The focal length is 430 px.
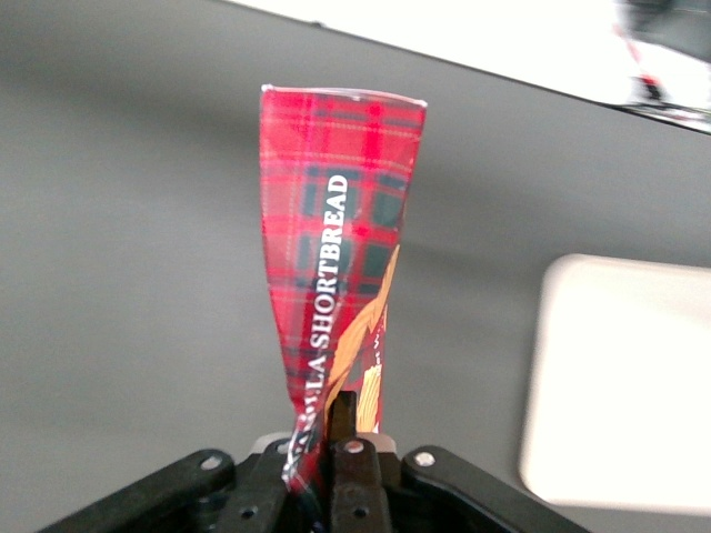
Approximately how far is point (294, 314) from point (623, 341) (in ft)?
1.54

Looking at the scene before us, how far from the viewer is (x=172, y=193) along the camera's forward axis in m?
0.42

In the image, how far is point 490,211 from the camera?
0.45 meters

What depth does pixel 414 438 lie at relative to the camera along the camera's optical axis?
1.497 feet

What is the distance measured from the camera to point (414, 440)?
456 millimetres

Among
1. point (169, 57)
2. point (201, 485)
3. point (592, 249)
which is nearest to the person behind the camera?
point (201, 485)

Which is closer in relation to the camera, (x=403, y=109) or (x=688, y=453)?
(x=403, y=109)

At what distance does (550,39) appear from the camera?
43.8cm

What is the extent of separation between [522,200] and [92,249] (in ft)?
1.42

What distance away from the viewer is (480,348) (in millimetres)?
455

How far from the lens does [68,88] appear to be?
0.40m

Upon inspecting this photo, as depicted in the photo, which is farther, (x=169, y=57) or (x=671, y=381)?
(x=671, y=381)

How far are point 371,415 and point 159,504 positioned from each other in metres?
0.09

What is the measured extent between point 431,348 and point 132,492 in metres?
0.38

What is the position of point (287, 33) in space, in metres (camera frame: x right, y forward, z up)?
(-0.070, 0.417, 0.232)

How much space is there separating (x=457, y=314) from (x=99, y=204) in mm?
372

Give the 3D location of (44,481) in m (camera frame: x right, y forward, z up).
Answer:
(-0.313, 0.428, -0.209)

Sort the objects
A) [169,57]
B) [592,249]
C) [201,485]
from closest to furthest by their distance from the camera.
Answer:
1. [201,485]
2. [169,57]
3. [592,249]

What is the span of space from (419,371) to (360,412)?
12.38 inches

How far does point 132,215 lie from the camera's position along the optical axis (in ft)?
1.37

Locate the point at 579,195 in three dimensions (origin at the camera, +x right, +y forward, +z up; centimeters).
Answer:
(23.3, 45.3, 8.1)

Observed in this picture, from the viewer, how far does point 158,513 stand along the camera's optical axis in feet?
0.30

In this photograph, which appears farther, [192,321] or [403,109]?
[192,321]
